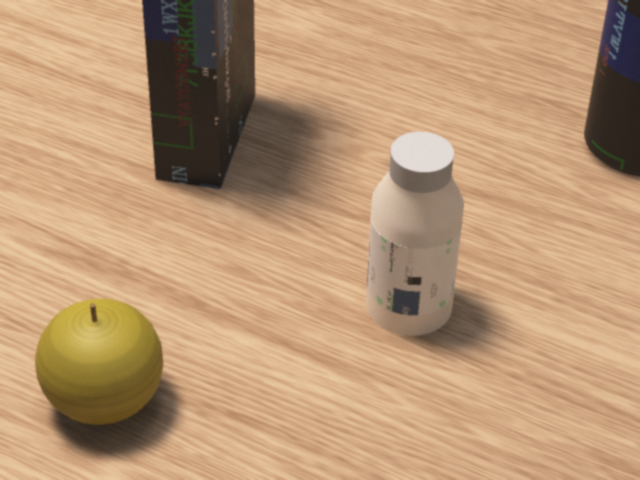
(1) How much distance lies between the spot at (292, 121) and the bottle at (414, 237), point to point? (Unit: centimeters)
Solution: Around 19.7 cm
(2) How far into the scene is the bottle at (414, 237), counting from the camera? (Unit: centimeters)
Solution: Around 70.0 cm
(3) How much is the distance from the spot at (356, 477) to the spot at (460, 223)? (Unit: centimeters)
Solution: Around 13.3 cm
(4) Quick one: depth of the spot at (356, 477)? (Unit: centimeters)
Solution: Around 68.0 cm
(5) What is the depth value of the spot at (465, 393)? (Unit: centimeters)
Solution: Around 71.9 cm
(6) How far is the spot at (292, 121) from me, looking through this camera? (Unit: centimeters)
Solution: Around 87.3 cm
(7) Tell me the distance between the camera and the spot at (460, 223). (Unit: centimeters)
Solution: Around 71.2 cm
